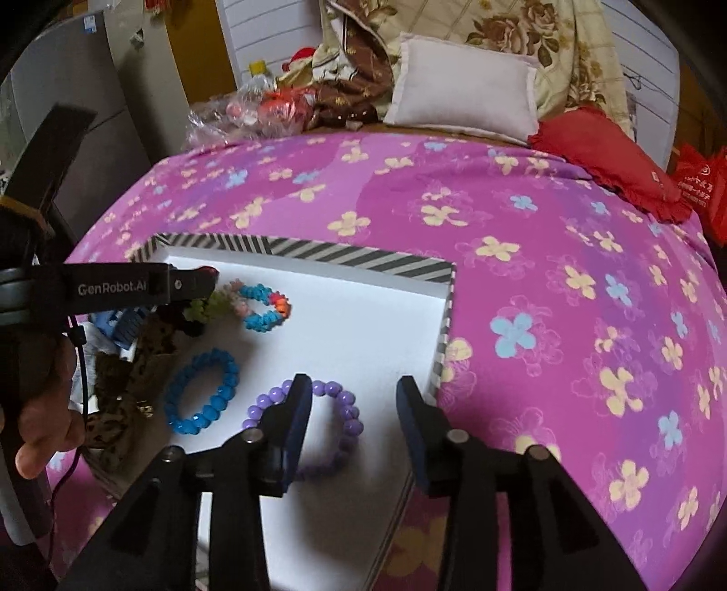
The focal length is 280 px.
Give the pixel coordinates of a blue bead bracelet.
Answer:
(202, 391)

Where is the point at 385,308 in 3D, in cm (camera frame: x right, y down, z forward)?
(2.4, -0.2, 19.5)

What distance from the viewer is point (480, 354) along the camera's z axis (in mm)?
166

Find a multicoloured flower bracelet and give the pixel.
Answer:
(255,309)

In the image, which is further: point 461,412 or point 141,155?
point 141,155

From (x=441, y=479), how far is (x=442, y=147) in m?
0.46

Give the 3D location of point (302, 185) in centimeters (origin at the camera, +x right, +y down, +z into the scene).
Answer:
(-6.6, -17.0, 34.8)

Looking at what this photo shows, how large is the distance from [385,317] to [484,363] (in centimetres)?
7.4

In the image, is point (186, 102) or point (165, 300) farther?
point (186, 102)

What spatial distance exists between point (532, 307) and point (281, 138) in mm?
613

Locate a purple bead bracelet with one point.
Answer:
(332, 428)

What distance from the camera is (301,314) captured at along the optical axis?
20.2 cm

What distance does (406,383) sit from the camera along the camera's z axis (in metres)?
0.11

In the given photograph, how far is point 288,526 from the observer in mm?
115

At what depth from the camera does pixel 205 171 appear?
19.51 inches

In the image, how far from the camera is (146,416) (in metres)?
0.16

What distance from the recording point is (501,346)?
167 millimetres

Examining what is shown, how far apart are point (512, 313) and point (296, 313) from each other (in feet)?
0.53

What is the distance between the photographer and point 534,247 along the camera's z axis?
221 mm

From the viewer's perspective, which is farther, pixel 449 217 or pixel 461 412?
pixel 449 217
